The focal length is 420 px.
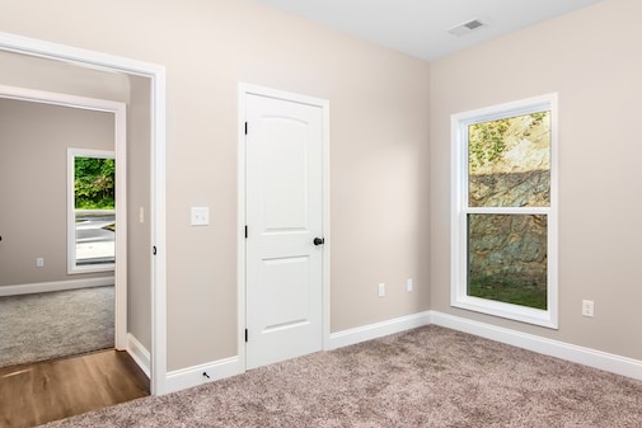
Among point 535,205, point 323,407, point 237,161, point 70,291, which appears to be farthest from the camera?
point 70,291

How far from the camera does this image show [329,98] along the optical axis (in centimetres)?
346

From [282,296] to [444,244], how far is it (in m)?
1.79

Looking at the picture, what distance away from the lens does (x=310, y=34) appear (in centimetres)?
334

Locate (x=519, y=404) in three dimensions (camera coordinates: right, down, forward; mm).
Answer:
(1175, 1130, 2470)

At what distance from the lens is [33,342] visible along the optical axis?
3677mm

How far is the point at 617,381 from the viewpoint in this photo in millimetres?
2805

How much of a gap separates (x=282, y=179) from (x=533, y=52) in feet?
7.48

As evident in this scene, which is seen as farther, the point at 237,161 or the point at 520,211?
the point at 520,211

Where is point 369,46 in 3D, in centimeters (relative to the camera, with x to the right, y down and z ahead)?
(43, -149, 373)

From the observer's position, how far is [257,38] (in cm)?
305

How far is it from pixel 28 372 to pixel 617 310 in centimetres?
427

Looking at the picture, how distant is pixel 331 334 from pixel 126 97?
2.61 metres

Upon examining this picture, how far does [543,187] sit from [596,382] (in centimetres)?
152

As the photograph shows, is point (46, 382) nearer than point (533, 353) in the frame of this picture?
Yes

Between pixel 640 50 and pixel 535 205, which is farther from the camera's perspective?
pixel 535 205

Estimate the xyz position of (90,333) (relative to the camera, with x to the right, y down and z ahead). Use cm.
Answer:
(-221, 115, 398)

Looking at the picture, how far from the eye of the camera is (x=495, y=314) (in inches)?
145

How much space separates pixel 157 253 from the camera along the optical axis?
2.60 m

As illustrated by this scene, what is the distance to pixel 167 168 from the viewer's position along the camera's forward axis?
2637 millimetres

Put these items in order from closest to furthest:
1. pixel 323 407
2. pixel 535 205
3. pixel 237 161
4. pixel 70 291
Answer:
pixel 323 407
pixel 237 161
pixel 535 205
pixel 70 291

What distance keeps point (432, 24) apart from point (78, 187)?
5.64 m

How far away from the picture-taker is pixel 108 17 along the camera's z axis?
243cm
